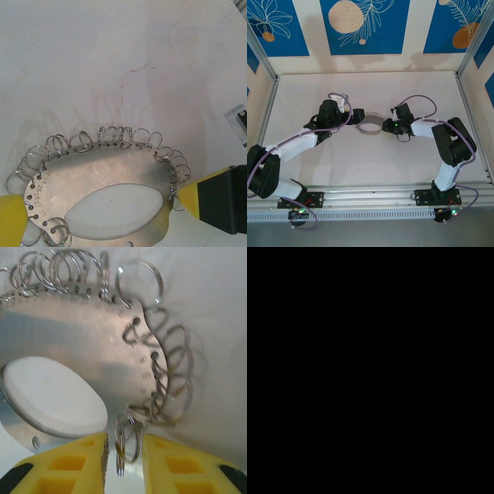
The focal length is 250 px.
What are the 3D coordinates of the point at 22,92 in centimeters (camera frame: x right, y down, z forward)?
(-10.8, -3.4, 27.2)

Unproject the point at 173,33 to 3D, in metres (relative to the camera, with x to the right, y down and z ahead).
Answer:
(0.096, -0.170, 0.451)

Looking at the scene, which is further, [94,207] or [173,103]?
[173,103]

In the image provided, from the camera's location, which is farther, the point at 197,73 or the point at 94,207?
the point at 197,73

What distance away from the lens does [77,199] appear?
0.804ft

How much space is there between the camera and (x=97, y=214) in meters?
0.25

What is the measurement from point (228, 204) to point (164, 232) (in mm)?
82

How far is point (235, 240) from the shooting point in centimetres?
30.0

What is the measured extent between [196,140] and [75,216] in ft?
0.65

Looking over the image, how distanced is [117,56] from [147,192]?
19.8 cm

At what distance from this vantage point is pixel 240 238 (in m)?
0.30

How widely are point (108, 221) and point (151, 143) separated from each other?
0.11 m

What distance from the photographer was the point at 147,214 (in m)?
0.27

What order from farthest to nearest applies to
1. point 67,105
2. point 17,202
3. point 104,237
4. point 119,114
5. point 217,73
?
point 217,73, point 119,114, point 67,105, point 104,237, point 17,202

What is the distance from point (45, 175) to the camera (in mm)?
243

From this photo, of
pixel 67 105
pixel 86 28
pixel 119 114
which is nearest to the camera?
pixel 67 105

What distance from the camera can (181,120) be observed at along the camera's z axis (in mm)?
355

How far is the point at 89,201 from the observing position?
0.25 m

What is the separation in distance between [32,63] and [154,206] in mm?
216

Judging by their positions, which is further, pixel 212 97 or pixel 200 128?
pixel 212 97

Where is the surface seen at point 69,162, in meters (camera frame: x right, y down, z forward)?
(-0.054, 0.040, 0.258)

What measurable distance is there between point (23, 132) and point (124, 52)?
19.3 centimetres

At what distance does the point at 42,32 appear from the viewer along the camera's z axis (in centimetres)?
32.0
